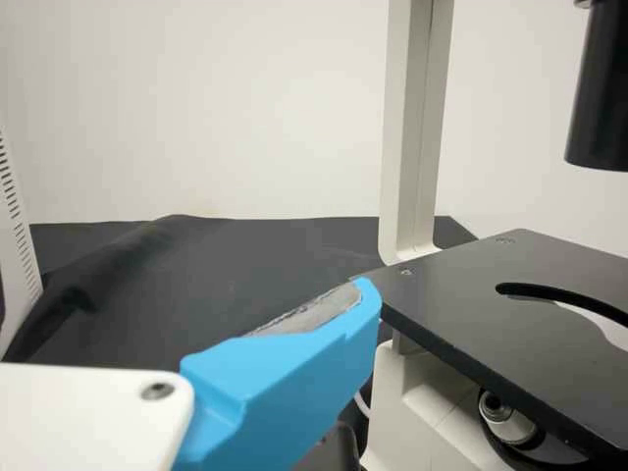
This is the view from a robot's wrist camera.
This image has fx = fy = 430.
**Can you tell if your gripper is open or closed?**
No, only one blue finger is clearly visible

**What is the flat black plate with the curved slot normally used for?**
Holding samples for viewing

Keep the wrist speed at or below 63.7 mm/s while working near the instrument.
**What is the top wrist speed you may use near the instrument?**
63.7 mm/s

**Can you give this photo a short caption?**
Blue gripper finger beside a lab instrument

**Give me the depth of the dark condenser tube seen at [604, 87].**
196 mm

